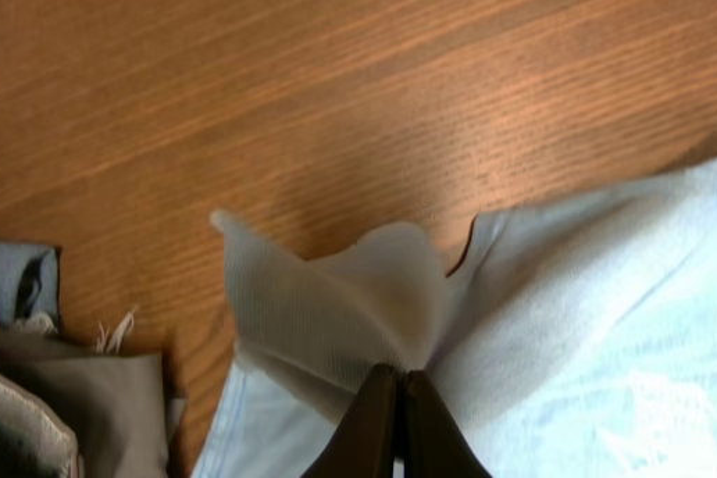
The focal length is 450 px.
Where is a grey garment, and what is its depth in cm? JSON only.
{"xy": [7, 271], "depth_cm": 22.1}
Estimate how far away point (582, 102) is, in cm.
22.6
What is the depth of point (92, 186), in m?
0.24
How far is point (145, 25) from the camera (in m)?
0.24
